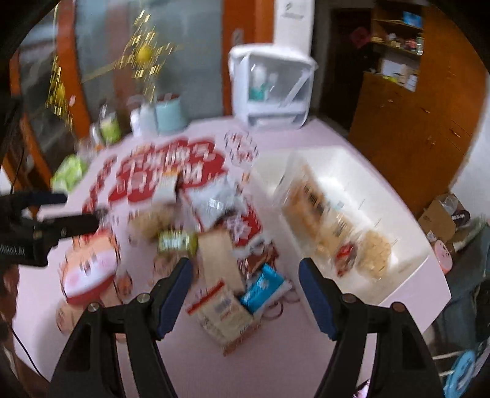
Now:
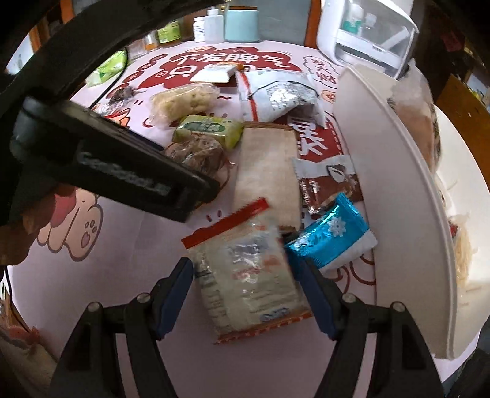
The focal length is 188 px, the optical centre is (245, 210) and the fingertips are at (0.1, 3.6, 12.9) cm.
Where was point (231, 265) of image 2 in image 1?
[217, 314]
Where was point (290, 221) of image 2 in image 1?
[238, 288]
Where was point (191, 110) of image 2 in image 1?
[160, 228]
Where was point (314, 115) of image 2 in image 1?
[237, 210]
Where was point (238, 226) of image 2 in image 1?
[213, 297]
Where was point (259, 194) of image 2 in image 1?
[218, 277]
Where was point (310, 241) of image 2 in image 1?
[252, 294]
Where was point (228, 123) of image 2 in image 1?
[187, 237]
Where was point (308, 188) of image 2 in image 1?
[243, 265]
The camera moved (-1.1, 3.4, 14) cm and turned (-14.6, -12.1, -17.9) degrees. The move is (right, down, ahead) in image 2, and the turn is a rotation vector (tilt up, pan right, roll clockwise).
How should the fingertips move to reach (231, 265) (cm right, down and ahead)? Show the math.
In image 1: (217, 314)
Lens distortion: too large to triangulate
Estimated depth ≈ 11.5 cm
Right of the camera = (x - centre x) * depth / focal length = (231 - 245) * 11.5 / 188 = -0.9 cm
Down from the camera = (y - centre y) * depth / focal length = (265 - 210) * 11.5 / 188 = 3.4 cm
Offset = (right, down, depth) - fingertips = (-0.9, 3.4, 11.5) - (0.1, 3.6, 12.9) = (-1.0, -0.2, -1.4) cm
Is that point where the fingertips would close? yes
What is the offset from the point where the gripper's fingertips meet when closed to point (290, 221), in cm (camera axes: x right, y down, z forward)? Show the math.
In image 1: (238, 288)
Lens distortion: too large to triangulate
Estimated depth ≈ 13.5 cm
Right of the camera = (x - centre x) * depth / focal length = (290 - 245) * 13.5 / 188 = 3.2 cm
Down from the camera = (y - centre y) * depth / focal length = (221 - 210) * 13.5 / 188 = 0.8 cm
Offset = (right, down, depth) - fingertips = (3.2, 0.8, 13.5) - (0.1, 3.6, 12.9) = (3.1, -2.8, 0.6) cm
Is that point where the fingertips would close? no
